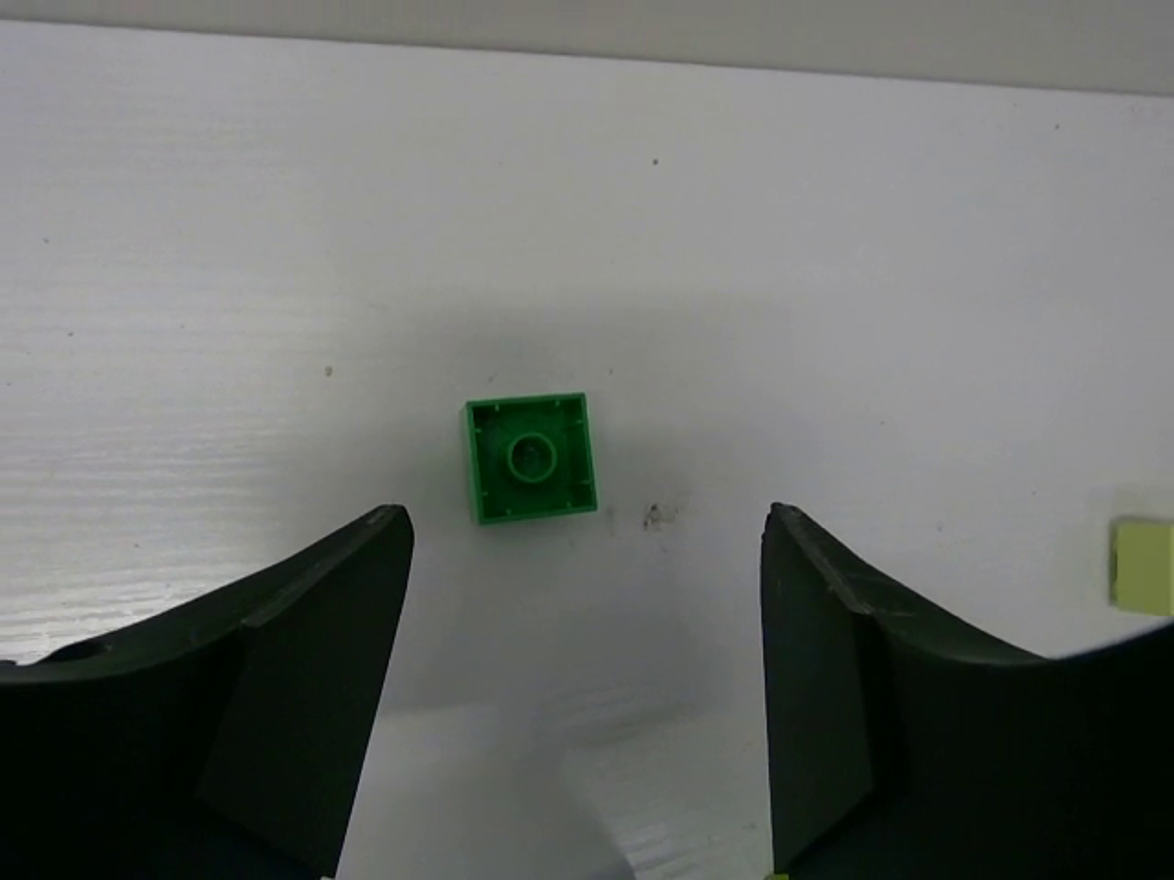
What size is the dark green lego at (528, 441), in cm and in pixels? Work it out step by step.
Physical span ≈ 3.2 cm
Edges: (523, 398), (537, 518)
Apparent span = √((537 - 523)² + (518 - 398)²) = 121 px
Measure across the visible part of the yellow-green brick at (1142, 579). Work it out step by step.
Physical span ≈ 3.3 cm
Edges: (1142, 521), (1142, 613)
Apparent span = 613 - 521 = 92 px
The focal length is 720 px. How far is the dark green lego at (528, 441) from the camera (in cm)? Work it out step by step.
Distance = focal length · physical span / apparent span = 720 · 3.2 / 121 = 19.0 cm
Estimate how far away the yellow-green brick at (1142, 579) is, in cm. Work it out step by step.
Distance = focal length · physical span / apparent span = 720 · 3.3 / 92 = 25.8 cm
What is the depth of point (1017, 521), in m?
0.256
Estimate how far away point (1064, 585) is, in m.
0.259
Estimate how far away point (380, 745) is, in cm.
19.1
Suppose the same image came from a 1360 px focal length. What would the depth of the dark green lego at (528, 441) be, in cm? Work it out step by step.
Distance = focal length · physical span / apparent span = 1360 · 3.2 / 121 = 36.0 cm
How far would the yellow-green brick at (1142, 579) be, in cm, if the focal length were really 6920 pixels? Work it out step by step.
Distance = focal length · physical span / apparent span = 6920 · 3.3 / 92 = 248.2 cm
